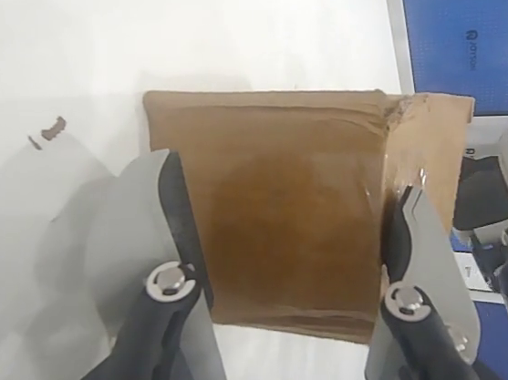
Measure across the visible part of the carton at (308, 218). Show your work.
Real size ≈ 7.1 cm
Endpoints: (308, 91), (308, 335)
Size in the image = 335 - 91 = 244 px
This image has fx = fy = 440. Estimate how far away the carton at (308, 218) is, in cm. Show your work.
Depth = focal length · real size / size in the image = 440 · 7.1 / 244 = 12.8 cm
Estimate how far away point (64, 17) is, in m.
0.11
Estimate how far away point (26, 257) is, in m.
0.11
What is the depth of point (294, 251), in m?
0.12
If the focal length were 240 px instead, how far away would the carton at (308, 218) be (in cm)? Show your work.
Depth = focal length · real size / size in the image = 240 · 7.1 / 244 = 7.0 cm
